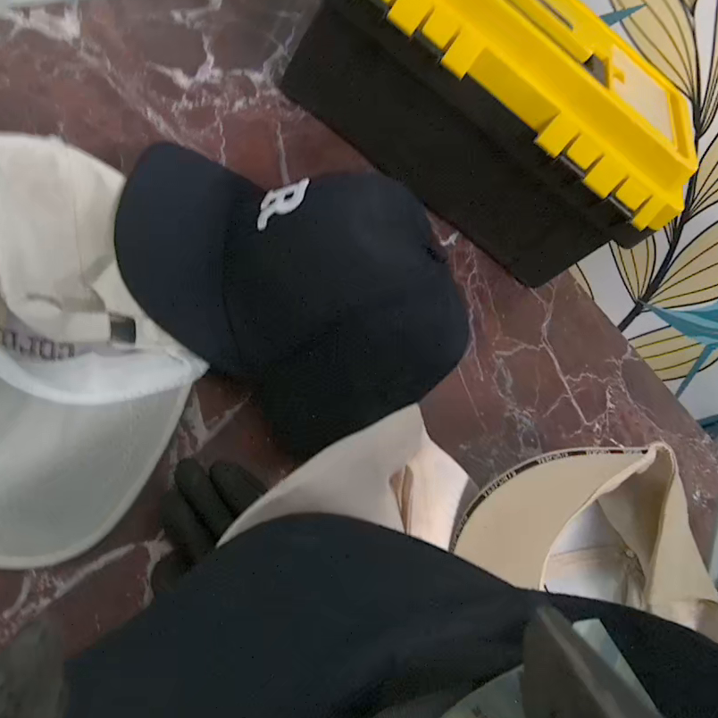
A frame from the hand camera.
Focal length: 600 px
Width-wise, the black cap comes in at 164 mm.
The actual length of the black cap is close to 238 mm.
